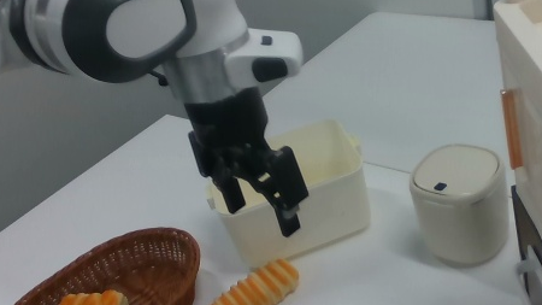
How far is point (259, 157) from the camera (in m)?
0.718
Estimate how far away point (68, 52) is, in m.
0.568
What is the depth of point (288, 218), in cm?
74.4
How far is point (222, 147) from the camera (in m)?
0.707
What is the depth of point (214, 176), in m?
0.795
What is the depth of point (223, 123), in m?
0.694
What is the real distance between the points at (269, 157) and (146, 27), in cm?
18.0
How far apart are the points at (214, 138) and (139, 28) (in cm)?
15.4
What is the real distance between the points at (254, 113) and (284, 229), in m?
0.128
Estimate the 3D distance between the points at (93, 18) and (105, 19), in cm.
0.9
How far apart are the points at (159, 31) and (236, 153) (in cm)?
18.0
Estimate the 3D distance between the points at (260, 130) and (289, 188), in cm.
6.8
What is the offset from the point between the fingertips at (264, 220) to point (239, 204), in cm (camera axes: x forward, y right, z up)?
2.7, -3.2, 1.5
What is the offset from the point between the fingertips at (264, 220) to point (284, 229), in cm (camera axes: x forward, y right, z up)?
-4.4, 2.6, -0.6
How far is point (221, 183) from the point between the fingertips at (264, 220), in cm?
6.2
